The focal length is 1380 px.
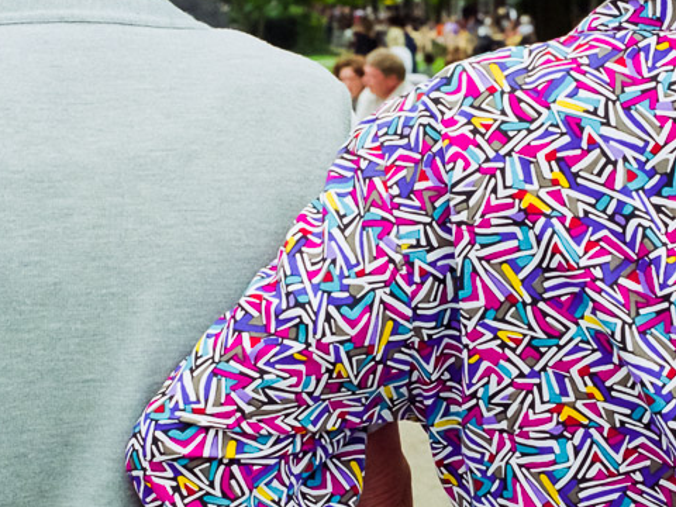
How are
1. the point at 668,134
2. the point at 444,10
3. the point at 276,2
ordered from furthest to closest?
the point at 444,10 → the point at 276,2 → the point at 668,134

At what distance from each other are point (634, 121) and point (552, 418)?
12.0 inches

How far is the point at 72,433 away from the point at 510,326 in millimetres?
481

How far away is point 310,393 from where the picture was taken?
1379 millimetres

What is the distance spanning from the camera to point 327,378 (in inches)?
54.1

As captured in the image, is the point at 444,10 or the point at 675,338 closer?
the point at 675,338

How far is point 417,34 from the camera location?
151ft

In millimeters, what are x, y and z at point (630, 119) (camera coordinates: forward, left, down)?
(1326, -282, -129)

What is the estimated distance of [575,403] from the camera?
1.36m

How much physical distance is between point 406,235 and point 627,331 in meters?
0.23

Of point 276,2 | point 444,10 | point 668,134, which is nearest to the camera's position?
point 668,134

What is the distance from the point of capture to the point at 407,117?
4.49ft

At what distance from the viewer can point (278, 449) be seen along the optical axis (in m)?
1.39

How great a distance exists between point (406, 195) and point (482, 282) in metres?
0.11

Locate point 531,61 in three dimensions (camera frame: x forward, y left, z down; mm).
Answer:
(1379, -193, -191)

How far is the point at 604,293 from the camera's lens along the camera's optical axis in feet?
4.37

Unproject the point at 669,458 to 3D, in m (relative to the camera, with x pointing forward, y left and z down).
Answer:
(1.34, -0.33, 0.20)

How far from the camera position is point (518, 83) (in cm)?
136

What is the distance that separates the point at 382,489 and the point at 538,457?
33 centimetres

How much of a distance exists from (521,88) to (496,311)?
221 mm

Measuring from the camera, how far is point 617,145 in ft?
4.34

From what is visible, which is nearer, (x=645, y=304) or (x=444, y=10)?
(x=645, y=304)
